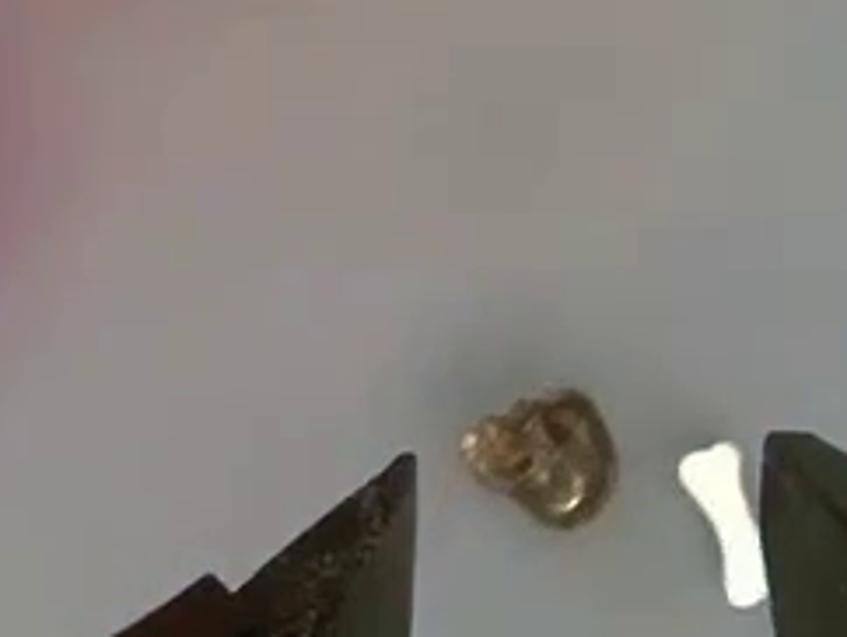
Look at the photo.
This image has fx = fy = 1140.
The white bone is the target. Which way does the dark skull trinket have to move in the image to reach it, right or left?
right

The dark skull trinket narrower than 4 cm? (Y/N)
Y

